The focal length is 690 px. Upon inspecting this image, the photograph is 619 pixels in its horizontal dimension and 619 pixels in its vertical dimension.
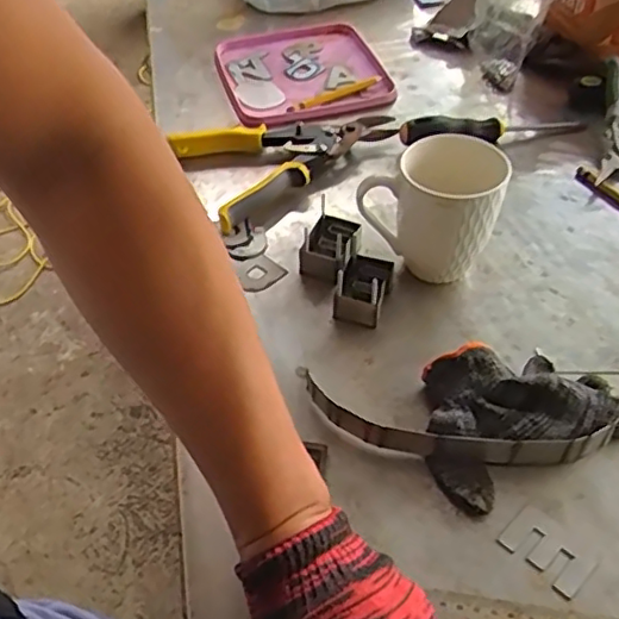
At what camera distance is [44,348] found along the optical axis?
5.060ft

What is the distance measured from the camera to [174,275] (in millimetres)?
342

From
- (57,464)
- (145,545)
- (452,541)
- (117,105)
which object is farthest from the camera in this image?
(57,464)

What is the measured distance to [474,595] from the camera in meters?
0.417

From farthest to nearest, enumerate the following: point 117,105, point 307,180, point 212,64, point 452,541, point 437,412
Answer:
1. point 212,64
2. point 307,180
3. point 437,412
4. point 452,541
5. point 117,105

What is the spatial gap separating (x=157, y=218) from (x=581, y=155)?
0.558m

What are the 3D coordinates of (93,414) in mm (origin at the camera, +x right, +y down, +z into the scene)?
(-450, 219, 1406)

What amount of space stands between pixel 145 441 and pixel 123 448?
0.154 feet

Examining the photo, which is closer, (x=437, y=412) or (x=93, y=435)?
(x=437, y=412)

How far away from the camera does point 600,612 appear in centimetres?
41.1

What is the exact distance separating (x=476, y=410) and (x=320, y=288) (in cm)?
18.1

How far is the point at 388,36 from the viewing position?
2.908 feet

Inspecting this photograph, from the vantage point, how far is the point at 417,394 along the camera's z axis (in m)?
0.524

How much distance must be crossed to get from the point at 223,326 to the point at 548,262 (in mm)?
375

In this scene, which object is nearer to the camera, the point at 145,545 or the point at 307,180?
the point at 307,180

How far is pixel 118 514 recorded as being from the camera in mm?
1256

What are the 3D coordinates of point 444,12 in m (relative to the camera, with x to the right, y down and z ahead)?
(0.182, -0.401, 0.953)

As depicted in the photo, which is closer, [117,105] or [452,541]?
[117,105]

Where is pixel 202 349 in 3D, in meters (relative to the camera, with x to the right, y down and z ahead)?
(-0.055, 0.021, 0.353)

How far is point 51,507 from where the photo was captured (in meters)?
1.261

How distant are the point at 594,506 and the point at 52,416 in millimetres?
1191

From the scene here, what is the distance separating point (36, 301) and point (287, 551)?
1456 millimetres

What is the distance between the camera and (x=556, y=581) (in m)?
0.425
